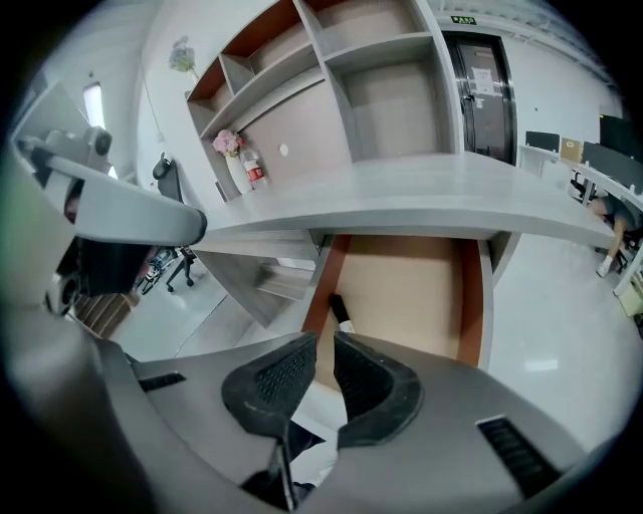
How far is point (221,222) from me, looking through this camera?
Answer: 217 mm
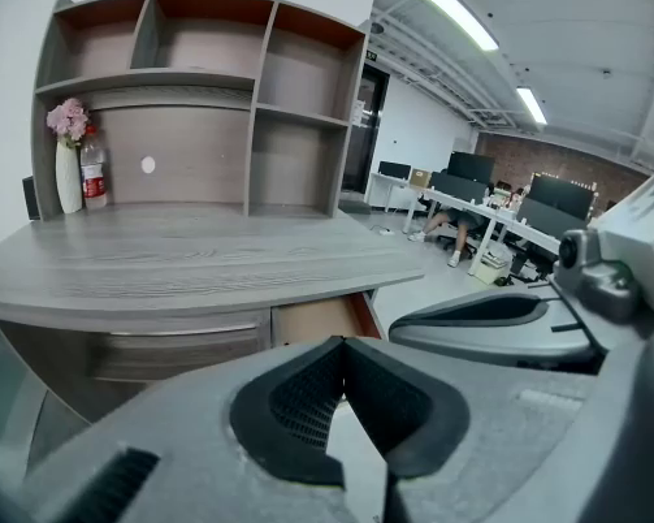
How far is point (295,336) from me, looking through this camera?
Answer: 360 mm
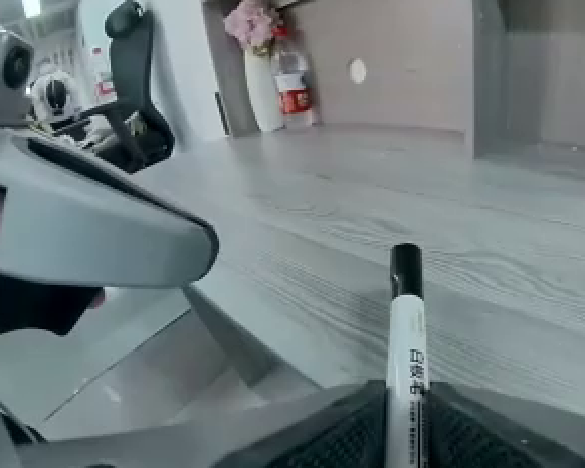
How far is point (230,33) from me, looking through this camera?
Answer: 662 mm
